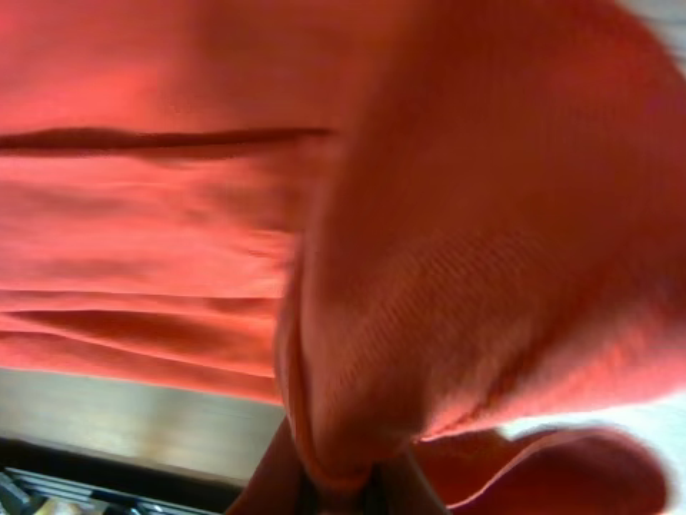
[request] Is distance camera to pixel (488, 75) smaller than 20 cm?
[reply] Yes
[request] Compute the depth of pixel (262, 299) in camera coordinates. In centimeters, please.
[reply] 18.4 cm
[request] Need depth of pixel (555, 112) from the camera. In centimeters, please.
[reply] 11.8 cm
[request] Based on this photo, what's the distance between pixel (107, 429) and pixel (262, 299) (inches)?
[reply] 9.5 in
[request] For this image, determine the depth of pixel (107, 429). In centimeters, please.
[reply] 34.2 cm
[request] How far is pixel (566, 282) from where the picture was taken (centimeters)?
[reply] 12.1 cm
